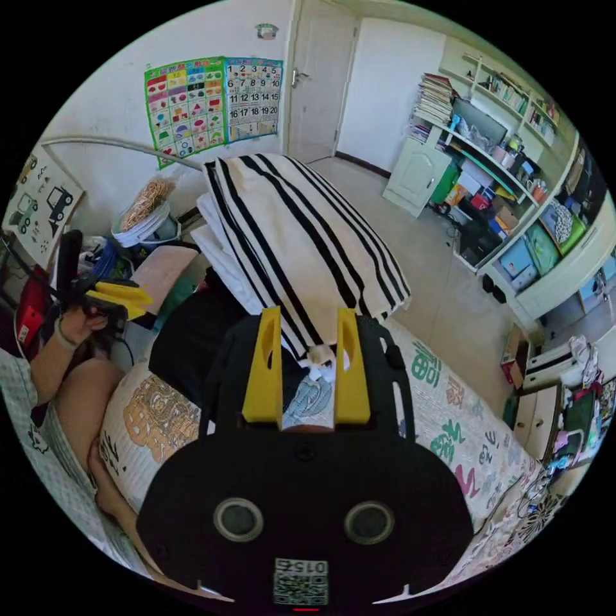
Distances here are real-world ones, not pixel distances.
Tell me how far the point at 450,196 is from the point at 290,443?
6.052 feet

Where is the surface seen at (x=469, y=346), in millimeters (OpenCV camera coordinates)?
(939, 199, 792)

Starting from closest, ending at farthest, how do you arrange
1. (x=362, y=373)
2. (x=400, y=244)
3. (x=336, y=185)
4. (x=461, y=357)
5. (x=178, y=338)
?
(x=362, y=373), (x=178, y=338), (x=461, y=357), (x=400, y=244), (x=336, y=185)

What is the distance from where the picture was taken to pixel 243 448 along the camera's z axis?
0.144 ft

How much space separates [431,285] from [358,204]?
80.0 cm

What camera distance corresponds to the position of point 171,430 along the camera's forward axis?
0.21 meters

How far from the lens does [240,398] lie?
6.3 cm

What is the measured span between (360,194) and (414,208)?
1.549 feet

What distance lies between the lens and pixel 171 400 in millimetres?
233

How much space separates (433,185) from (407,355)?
1.39m

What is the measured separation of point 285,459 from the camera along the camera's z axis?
0.04 m

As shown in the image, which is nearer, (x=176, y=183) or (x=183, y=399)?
(x=183, y=399)

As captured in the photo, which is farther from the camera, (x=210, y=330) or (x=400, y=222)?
(x=400, y=222)

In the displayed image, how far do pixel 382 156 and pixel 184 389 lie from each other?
229.2cm

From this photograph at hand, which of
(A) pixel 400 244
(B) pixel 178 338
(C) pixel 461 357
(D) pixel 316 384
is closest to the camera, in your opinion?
(B) pixel 178 338

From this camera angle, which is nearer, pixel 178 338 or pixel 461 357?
pixel 178 338

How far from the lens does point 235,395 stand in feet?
0.21

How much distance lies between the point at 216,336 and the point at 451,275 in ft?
4.58

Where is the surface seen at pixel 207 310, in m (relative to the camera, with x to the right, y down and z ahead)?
(-0.157, -0.004, 0.253)

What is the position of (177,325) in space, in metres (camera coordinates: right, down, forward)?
(-0.201, 0.019, 0.233)

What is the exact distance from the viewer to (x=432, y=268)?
1.00m

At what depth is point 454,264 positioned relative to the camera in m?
1.07

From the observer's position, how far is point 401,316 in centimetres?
82.8
